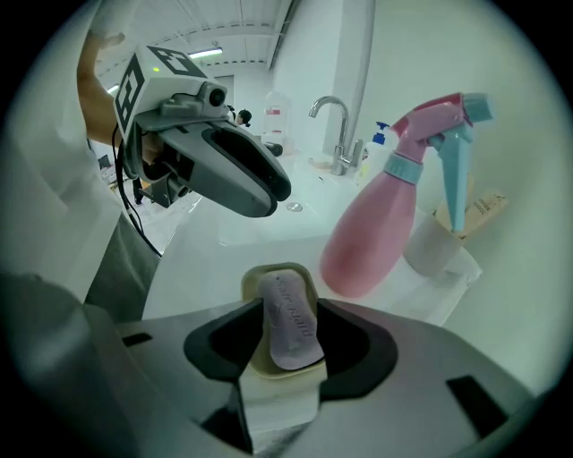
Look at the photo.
Given the surface at (328, 286) and the surface at (365, 252), the farther one from the lens is the surface at (328, 286).
Of the two, the surface at (202, 148) and the surface at (253, 142), the one nearest the camera is the surface at (202, 148).
Measured in 3D, the distance from the surface at (196, 294) to the surface at (328, 286) is 16 cm.
The surface at (242, 137) has a depth from the camera of 12 cm.
Looking through the camera, the surface at (196, 294) is about 14 cm away.
A straight line from the surface at (365, 252) to the surface at (242, 137) would be 16 cm long.
From the viewpoint of this photo, the surface at (218, 300) is 14 cm away.
